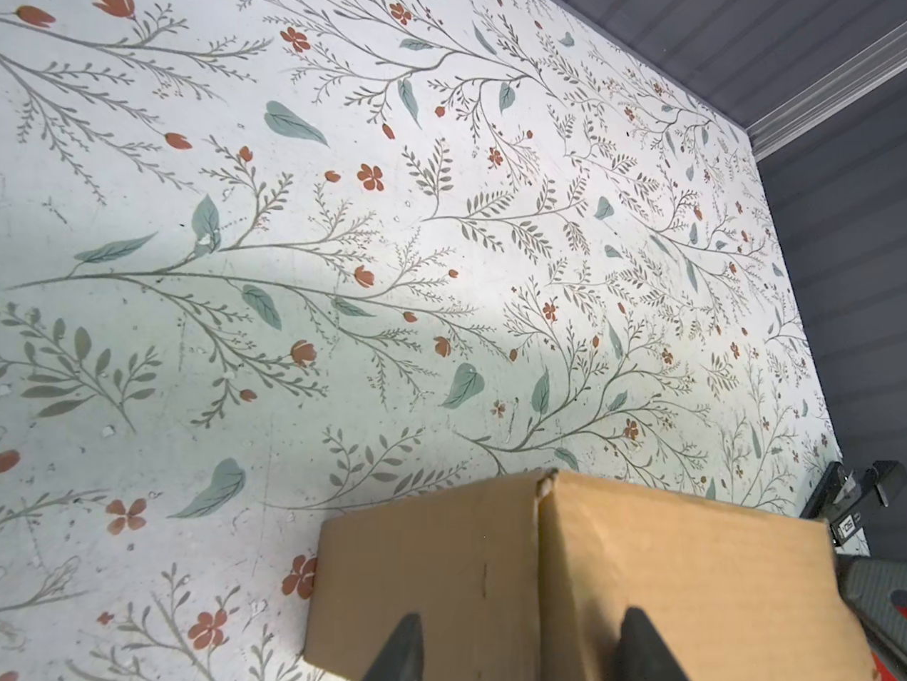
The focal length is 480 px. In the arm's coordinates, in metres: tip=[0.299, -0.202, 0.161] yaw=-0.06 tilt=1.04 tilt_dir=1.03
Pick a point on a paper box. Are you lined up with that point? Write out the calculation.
Paper box: at (520, 558)
Going straight down, the gripper lands at: (518, 635)
Error right in the image ≈ 0.000 m
Error up in the image ≈ 0.013 m
Image right, in the arm's axes = (cos(yaw), sin(yaw)) = (cos(-0.06), sin(-0.06)) = (0.998, -0.060)
Image up, in the arm's axes = (-sin(yaw), cos(yaw)) = (0.060, 0.998)
Move = error right · image right + error up · image up = 0.000 · (0.998, -0.060) + 0.013 · (0.060, 0.998) = (0.001, 0.013) m
New position = tip + move = (0.299, -0.202) + (0.001, 0.013) = (0.300, -0.189) m
Distance to move = √(0.001² + 0.013²) = 0.013 m
Lined up (within 0.02 m)? 0.013 < 0.02, so yes
